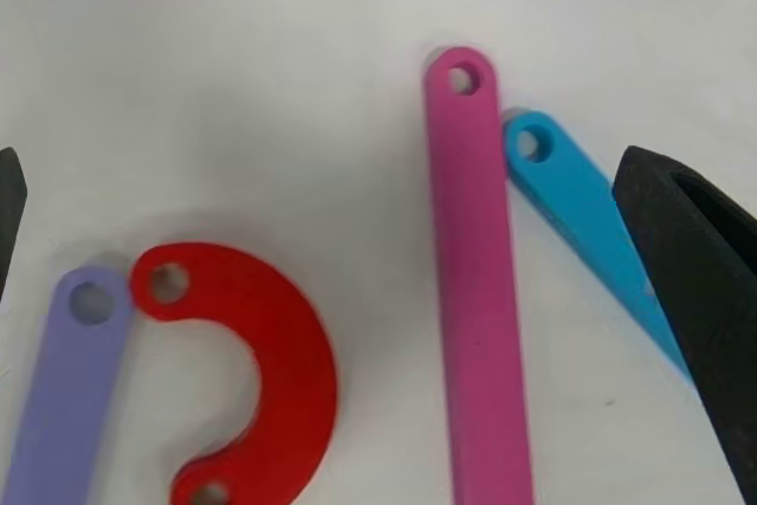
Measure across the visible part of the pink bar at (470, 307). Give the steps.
Actual size ≈ 1.9 cm
Edge pixels: (440, 310), (516, 304)
Apparent size = √((516 - 440)² + (310 - 304)²) = 76 px
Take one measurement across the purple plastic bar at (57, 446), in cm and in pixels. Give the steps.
Actual size ≈ 1.8 cm
Edge pixels: (16, 437), (95, 456)
Apparent size = √((95 - 16)² + (456 - 437)²) = 81 px
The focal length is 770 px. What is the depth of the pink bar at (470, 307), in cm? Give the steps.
Distance = focal length × actual size / apparent size = 770 × 1.9 / 76 = 19.2 cm
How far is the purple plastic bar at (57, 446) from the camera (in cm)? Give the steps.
Distance = focal length × actual size / apparent size = 770 × 1.8 / 81 = 17.1 cm
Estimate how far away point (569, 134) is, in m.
0.209
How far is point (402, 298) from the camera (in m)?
0.194
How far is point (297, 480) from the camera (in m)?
0.176
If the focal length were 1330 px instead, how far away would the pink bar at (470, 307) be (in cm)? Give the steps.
Distance = focal length × actual size / apparent size = 1330 × 1.9 / 76 = 33.2 cm
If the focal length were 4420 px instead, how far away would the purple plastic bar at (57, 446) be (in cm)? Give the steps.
Distance = focal length × actual size / apparent size = 4420 × 1.8 / 81 = 98.2 cm
